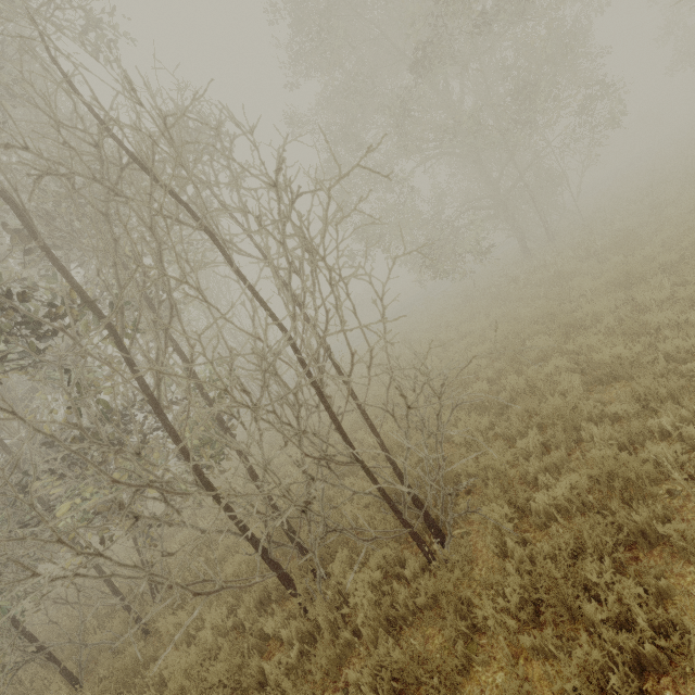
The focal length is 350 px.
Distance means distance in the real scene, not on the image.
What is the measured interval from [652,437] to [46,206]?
1134cm

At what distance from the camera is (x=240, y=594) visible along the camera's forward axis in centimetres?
571

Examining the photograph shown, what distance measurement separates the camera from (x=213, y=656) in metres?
4.60

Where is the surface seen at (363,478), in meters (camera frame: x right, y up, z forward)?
(0.34, -2.79, 7.40)

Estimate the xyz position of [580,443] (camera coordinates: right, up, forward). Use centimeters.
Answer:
(335, -138, 500)

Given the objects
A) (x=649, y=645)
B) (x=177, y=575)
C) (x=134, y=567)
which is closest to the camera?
(x=649, y=645)

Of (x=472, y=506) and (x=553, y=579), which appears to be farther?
(x=472, y=506)

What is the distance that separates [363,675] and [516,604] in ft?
5.54

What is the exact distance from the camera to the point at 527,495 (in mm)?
4426

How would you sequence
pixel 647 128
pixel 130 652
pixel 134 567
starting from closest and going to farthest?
pixel 134 567 → pixel 130 652 → pixel 647 128

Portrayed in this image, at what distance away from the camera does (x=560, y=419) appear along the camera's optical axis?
5.01 m

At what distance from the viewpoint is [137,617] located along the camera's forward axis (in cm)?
679

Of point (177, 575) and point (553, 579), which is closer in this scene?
point (553, 579)

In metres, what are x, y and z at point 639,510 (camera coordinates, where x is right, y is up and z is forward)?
(2.86, -1.60, 3.41)

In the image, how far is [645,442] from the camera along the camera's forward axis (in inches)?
171

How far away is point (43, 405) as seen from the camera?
3939mm

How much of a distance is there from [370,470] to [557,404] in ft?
9.58

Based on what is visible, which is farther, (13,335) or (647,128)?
(647,128)

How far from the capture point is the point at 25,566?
3.34 meters

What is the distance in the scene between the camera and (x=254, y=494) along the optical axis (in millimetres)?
2982

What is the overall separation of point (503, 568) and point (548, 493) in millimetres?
988

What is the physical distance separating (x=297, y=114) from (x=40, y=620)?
18.6 m

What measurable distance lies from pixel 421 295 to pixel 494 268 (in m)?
7.73
